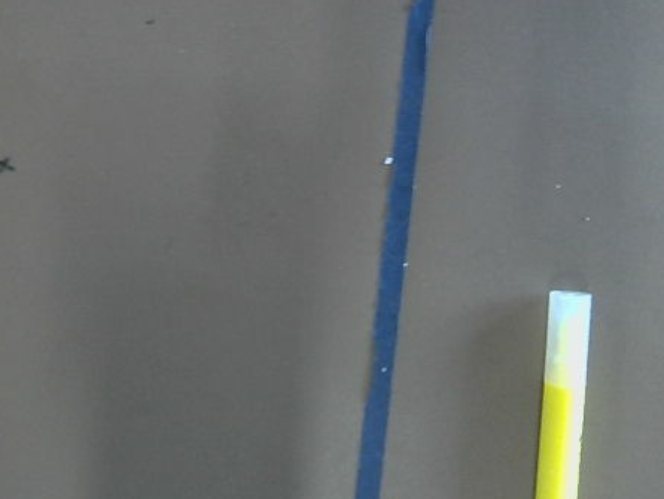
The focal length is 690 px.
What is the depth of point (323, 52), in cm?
28.1
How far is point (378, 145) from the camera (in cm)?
28.1
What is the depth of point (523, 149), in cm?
27.8
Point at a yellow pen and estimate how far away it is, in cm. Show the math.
Pixel: (570, 307)
Endpoints: (541, 434), (581, 437)
Size in the image = √((581 − 541)² + (437 − 434)²) = 40 px
Real size ≈ 1.6 cm
Distance = focal length × real size ÷ size in the image = 690 × 1.6 ÷ 40 = 27.6 cm
